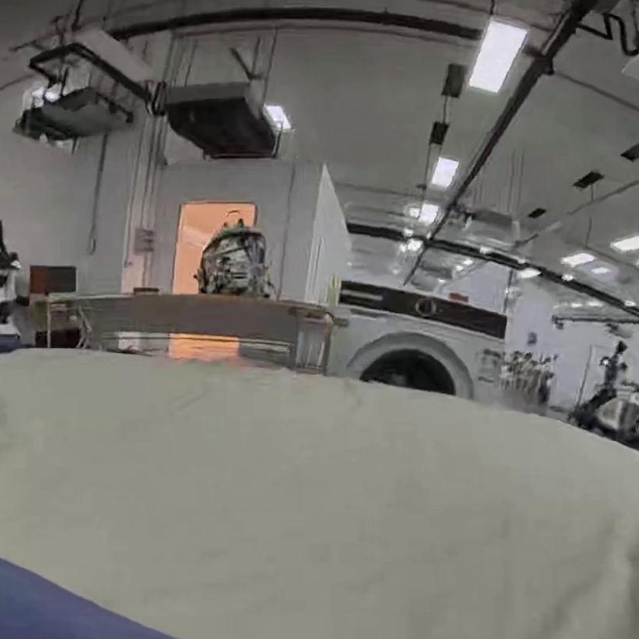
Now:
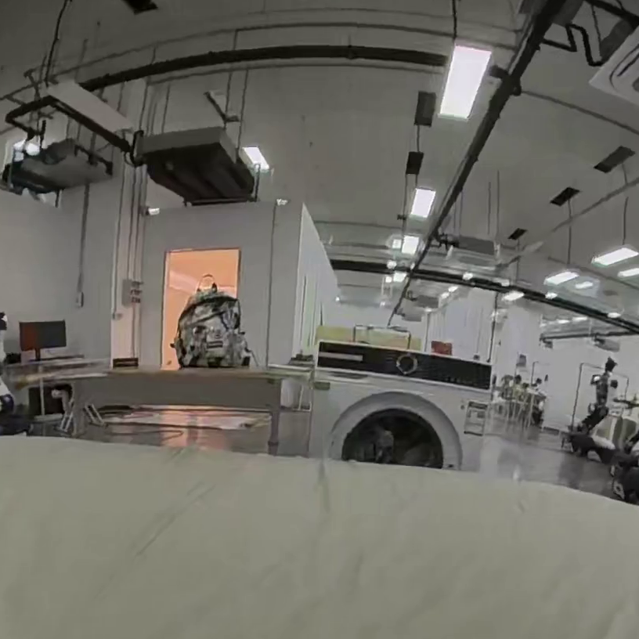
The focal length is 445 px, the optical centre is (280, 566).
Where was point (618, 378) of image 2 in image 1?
[627, 362]
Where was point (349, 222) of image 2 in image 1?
[368, 187]
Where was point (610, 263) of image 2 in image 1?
[628, 249]
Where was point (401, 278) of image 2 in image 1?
[416, 247]
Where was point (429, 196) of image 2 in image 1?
[452, 166]
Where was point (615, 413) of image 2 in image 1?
[622, 395]
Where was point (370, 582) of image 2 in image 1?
[406, 442]
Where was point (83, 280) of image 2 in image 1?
[96, 227]
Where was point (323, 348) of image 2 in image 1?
[344, 287]
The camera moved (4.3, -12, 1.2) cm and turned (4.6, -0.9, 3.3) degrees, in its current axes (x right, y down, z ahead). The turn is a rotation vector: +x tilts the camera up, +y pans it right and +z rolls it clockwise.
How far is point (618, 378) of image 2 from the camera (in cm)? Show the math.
In image 1: (627, 362)
Lens distortion: too large to triangulate
Estimated depth ≈ 482.4 cm
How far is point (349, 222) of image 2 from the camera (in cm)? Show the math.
In image 1: (368, 187)
Lens distortion: too large to triangulate
Estimated depth ≈ 633.7 cm
